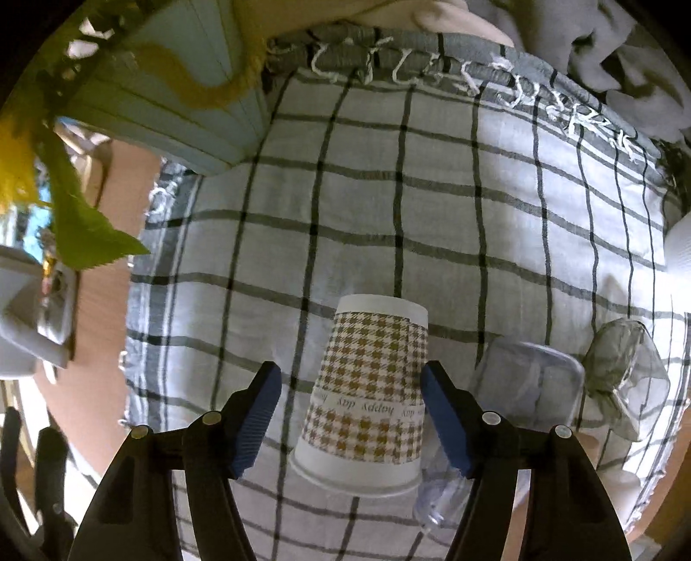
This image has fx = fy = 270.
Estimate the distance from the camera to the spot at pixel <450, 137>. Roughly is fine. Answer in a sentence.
The range from the camera to the spot at pixel <450, 137> is 0.18 m.

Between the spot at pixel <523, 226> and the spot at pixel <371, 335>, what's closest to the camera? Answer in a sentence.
Out of the spot at pixel <523, 226> and the spot at pixel <371, 335>, closest to the camera is the spot at pixel <371, 335>.

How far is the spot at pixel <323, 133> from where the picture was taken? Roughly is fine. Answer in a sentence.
The distance between the lens and the spot at pixel <323, 133> is 0.19 m.

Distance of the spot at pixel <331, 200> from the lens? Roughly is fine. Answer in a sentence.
The spot at pixel <331, 200> is at a depth of 0.18 m.

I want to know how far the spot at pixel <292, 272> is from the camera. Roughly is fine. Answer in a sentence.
The estimated depth of the spot at pixel <292, 272> from the camera is 0.18 m.

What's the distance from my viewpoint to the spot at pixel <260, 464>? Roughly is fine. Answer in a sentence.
The depth of the spot at pixel <260, 464> is 0.17 m.

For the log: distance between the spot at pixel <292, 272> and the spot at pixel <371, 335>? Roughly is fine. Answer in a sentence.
The estimated distance from the spot at pixel <371, 335> to the spot at pixel <292, 272> is 0.09 m.

